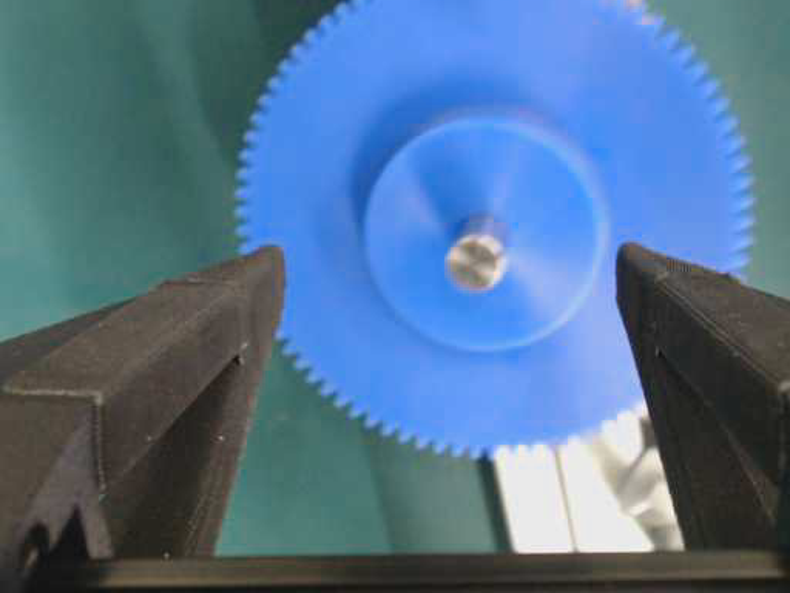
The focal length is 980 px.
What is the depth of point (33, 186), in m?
0.294
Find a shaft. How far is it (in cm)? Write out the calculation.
Position in the image: (476, 263)
Endpoints: (460, 287), (497, 229)
Size in pixels = √((497 − 460)² + (287 − 229)²) = 69 px
Real size ≈ 1.6 cm
Depth = focal length × real size ÷ size in pixels = 980 × 1.6 ÷ 69 = 22.7 cm
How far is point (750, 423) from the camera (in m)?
0.105
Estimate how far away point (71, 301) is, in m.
0.303
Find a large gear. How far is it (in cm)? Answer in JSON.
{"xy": [496, 199], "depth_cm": 22.3}
